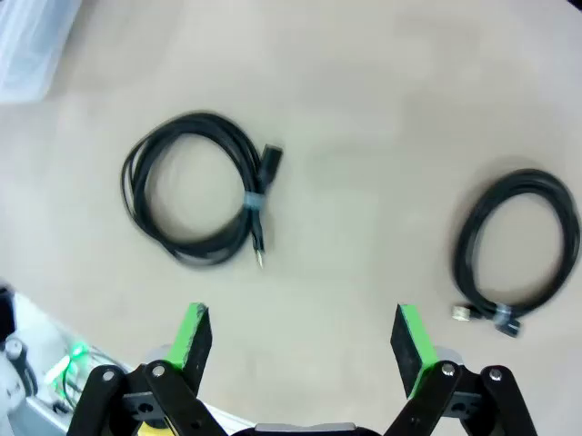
> Depth reading at the point at (306, 162) (m)?
0.272m
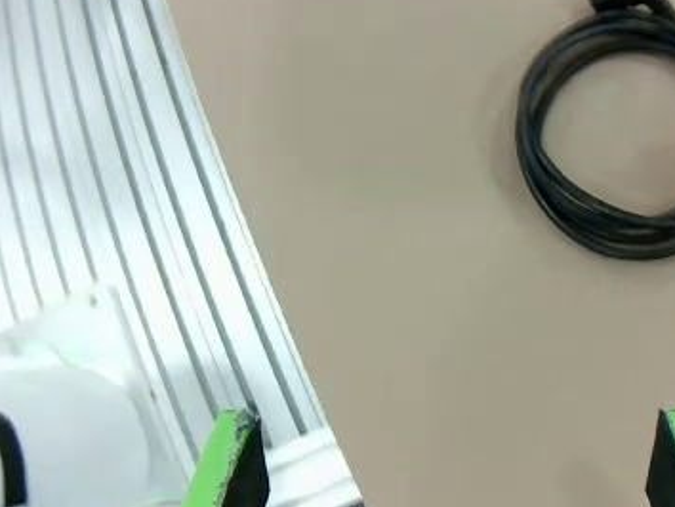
> Depth reading at the point at (260, 40) (m)?
0.425m
